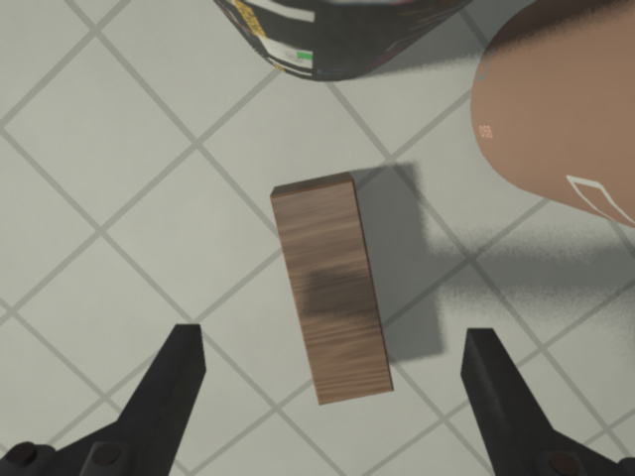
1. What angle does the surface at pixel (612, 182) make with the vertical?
approximately 0°
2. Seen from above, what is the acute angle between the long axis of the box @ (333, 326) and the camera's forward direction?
approximately 8°
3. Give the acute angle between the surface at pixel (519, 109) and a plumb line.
approximately 0°
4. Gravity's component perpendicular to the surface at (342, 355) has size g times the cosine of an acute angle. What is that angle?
approximately 0°
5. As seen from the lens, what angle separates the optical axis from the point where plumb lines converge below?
approximately 14°
